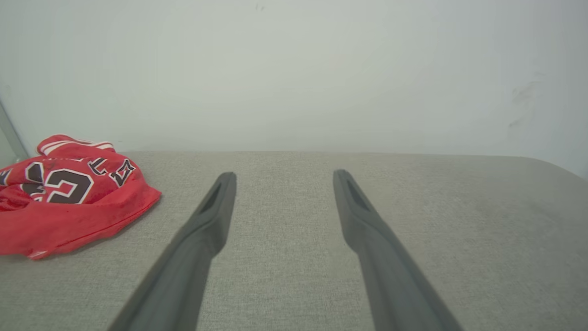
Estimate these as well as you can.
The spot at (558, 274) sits 25.5 cm from the camera.
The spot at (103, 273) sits 23.3 cm from the camera.
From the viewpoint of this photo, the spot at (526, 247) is 28.7 cm away.
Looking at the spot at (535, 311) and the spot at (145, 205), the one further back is the spot at (145, 205).
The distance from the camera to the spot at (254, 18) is 51.4 cm.
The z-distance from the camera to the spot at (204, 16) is 50.5 cm.
